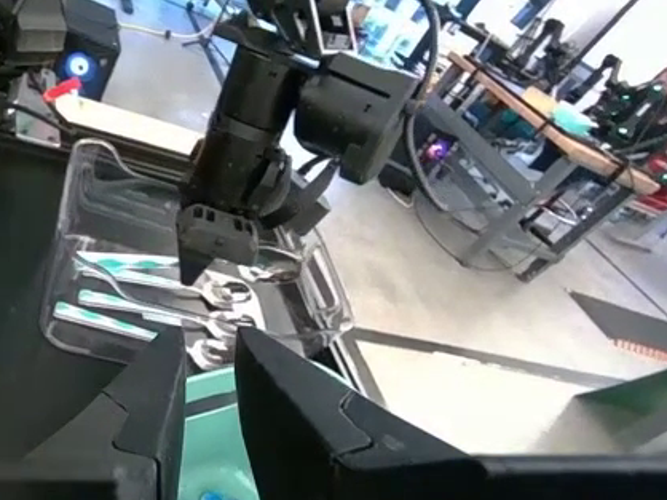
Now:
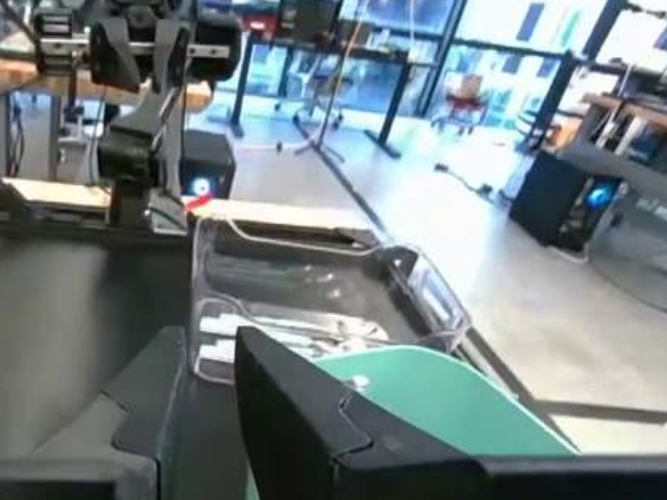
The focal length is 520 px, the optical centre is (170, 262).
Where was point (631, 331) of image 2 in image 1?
[429, 272]
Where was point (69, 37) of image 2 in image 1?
out of view
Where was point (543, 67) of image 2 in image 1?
[417, 12]
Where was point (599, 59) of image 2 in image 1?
[468, 20]
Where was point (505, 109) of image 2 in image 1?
[376, 44]
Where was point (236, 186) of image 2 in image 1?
[117, 71]
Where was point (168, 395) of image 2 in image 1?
on the gripper
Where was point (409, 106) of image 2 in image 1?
hidden
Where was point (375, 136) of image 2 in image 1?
hidden
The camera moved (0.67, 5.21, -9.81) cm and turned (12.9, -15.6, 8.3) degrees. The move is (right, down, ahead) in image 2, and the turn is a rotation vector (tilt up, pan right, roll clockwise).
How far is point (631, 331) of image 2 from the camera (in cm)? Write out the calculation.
Match in image 1: (429, 272)
Lens distortion: too large to triangulate
Depth by eye ≈ 230.1 cm
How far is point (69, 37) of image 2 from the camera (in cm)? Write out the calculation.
Match in image 1: out of view, so can't triangulate
Depth by eye ≈ 44.9 cm
